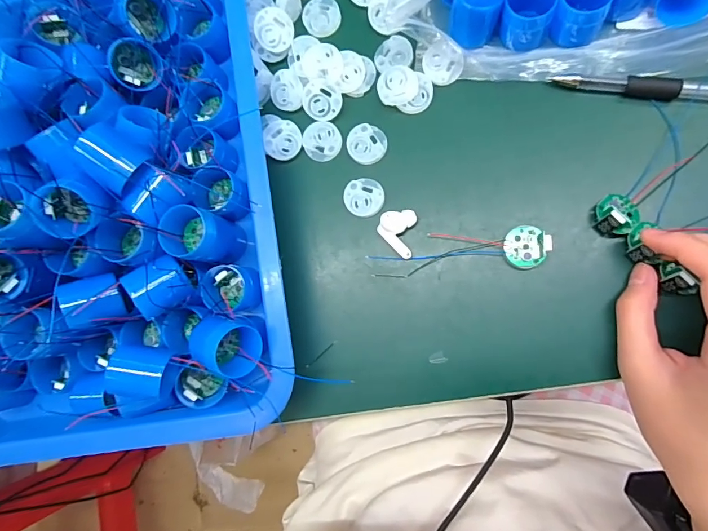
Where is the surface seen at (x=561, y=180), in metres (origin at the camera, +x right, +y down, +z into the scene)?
(0.128, -0.052, 0.255)

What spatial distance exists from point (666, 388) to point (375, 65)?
25.4cm

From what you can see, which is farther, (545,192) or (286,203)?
(286,203)

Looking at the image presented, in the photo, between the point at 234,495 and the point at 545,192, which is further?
the point at 234,495

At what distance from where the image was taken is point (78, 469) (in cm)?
82.6

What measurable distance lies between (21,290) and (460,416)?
0.38 metres

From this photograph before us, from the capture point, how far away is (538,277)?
25.3 centimetres

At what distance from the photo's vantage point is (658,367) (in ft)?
0.69

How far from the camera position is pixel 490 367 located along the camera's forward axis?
25.4cm

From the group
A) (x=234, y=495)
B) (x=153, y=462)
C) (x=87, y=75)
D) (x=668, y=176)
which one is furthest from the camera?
(x=153, y=462)

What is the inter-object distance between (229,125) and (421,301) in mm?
178

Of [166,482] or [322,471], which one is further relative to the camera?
[166,482]

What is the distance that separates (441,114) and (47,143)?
23.3cm

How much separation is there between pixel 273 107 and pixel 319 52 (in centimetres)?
4.8

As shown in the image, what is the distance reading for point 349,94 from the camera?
11.34 inches

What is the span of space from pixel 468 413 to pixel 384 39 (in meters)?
0.35

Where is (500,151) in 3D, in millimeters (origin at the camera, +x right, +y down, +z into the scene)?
(93, -72, 265)

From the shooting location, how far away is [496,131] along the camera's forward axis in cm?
26.6

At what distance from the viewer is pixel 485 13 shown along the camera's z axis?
251 millimetres

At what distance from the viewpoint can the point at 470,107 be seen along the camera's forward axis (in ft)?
0.89

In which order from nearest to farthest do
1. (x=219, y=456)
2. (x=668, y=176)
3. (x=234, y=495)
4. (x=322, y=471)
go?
(x=668, y=176)
(x=322, y=471)
(x=234, y=495)
(x=219, y=456)

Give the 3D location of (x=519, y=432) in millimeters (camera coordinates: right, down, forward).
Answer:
(165, 165, 412)

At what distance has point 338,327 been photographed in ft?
0.90
